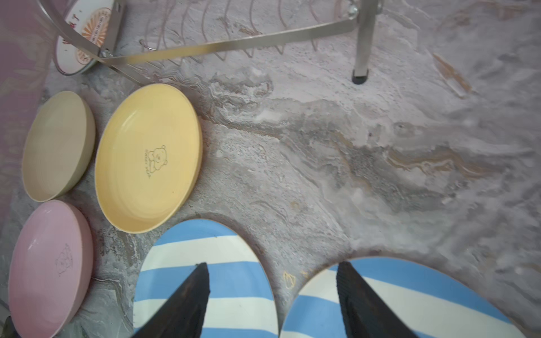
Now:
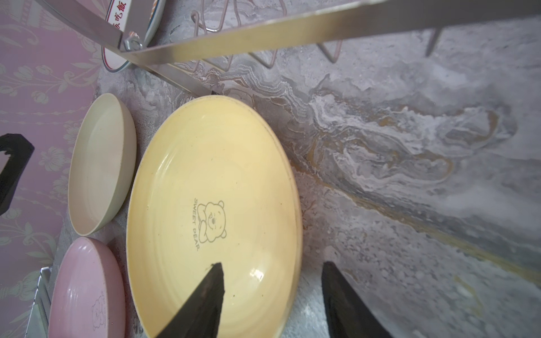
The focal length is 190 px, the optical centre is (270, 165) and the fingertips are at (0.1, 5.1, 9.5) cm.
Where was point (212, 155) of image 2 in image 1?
[156, 120]
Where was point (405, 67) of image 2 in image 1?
[244, 68]
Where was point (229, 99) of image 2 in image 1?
[166, 85]
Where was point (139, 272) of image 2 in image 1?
[107, 201]
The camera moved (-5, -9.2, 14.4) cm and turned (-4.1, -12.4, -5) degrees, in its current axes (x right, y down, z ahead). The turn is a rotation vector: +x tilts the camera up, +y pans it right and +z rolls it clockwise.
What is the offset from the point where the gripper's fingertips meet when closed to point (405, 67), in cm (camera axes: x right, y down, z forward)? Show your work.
In image 1: (244, 68)
Lens distortion: small
With the camera's turn undone = (244, 68) rotated by (4.1, 12.4, 5) degrees = (295, 50)
Disparity in x = 295 - 405 = -110 px
Pixels from centre = 295 - 270 = 25 px
Depth = (focal length * move right - pixels from centre * move ahead) / disparity = (190 * (-5) - 25 * 14.4) / (-110) = (-950 - 360) / (-110) = -1310 / (-110) = 11.9 cm
Right of the camera ≈ 8.5 cm
Down from the camera ≈ -5.8 cm
Offset = (right, down, depth) - fingertips = (8.5, -5.8, 11.9) - (0.1, 5.1, 9.5) = (8.4, -10.9, 2.4) cm
If I closed now, would that point be between the fingertips? no
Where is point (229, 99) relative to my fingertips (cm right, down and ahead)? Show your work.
In image 1: (166, 85)
Lens distortion: small, but non-square pixels can throw off triangulation
Estimated depth ≈ 14.8 cm
Right of the camera ≈ -3.2 cm
Down from the camera ≈ -4.8 cm
Offset = (right, down, depth) - fingertips = (-3.2, -4.8, 14.8) - (0.1, 5.1, 9.5) = (-3.3, -9.9, 5.3) cm
If I closed now, would that point be between the fingertips? no
